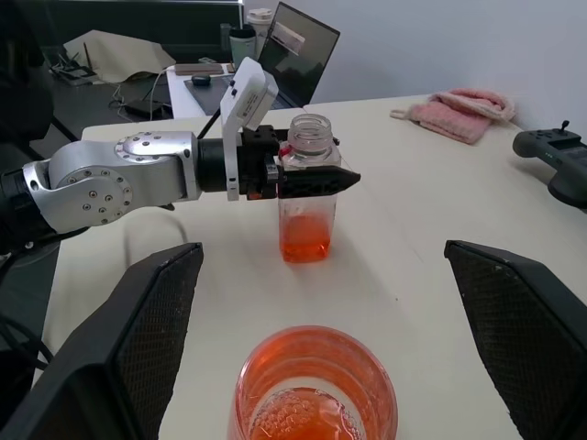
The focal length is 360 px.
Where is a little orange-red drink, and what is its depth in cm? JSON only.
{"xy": [304, 241], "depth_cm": 37.0}
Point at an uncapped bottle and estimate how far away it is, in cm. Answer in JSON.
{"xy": [308, 202], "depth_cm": 33.3}
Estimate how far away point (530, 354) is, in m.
0.069
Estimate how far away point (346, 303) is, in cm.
35.3
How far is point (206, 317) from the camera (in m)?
0.332
